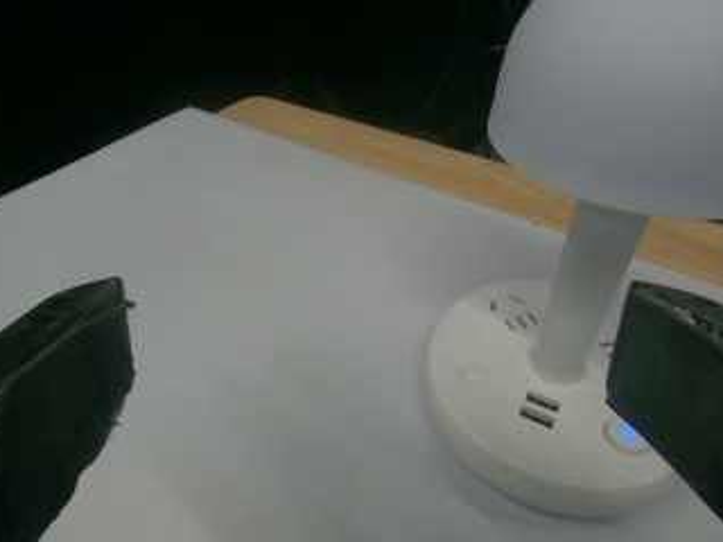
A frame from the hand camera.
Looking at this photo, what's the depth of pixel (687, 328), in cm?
7.7 cm
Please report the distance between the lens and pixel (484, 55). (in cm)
132.0 cm
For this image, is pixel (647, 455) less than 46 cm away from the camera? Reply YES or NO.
YES
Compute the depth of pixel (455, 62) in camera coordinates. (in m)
1.329 m
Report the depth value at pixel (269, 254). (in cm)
34.5 cm
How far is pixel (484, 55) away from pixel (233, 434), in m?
1.318 m
